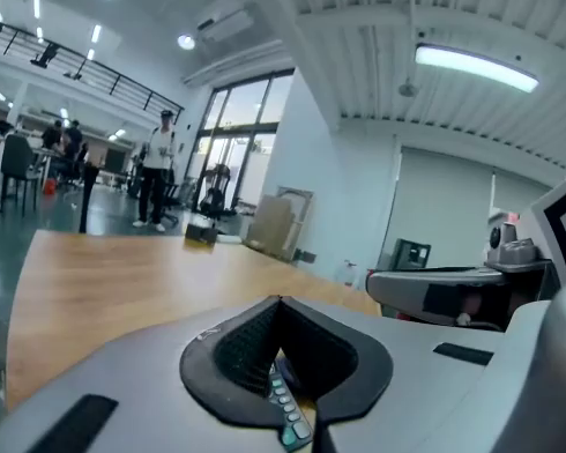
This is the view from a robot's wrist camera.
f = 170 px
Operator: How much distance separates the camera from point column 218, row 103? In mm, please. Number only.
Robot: 4618
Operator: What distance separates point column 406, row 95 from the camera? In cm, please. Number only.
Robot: 131.7
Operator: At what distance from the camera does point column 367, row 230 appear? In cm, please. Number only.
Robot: 258.0
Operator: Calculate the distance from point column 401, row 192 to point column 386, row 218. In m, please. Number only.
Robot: 0.509
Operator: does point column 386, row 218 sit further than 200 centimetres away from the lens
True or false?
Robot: True.
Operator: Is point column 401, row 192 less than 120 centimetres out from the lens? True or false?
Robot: False.
